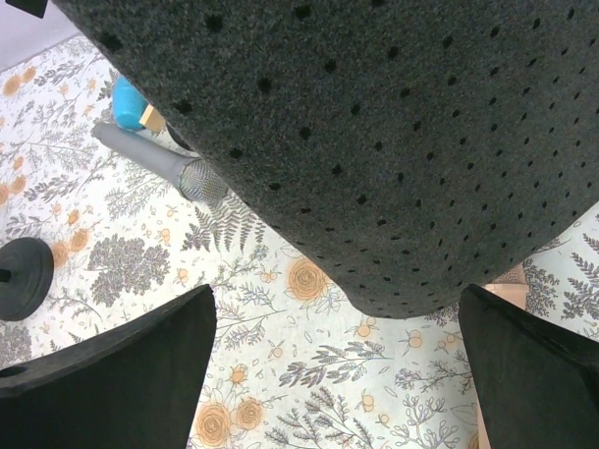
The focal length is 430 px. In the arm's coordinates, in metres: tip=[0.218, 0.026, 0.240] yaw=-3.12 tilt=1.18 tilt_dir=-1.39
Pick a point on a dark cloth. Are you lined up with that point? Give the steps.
Dark cloth: pixel (419, 128)
Where the gripper would land, going straight down: (438, 332)
Error right in the picture ~ 0.031 m, after correcting for the viewing angle (in raw pixels, the point is left of the landing spot)
Error up in the picture ~ 0.060 m
Picture right, in the arm's axes = (cos(yaw), sin(yaw)) = (cos(-3.12), sin(-3.12)) = (-1.000, -0.022)
Picture up, in the arm's axes = (-sin(yaw), cos(yaw)) = (0.022, -1.000)
Move = error right * picture right + error up * picture up = 0.031 * (-1.000, -0.022) + 0.060 * (0.022, -1.000) = (-0.030, -0.061) m
New position = tip + move = (0.218, 0.026) + (-0.030, -0.061) = (0.188, -0.035) m
Length of the move = sqrt((-0.030)**2 + (-0.061)**2) = 0.068 m
Lined up (within 0.02 m)? 0.068 >= 0.02, so no
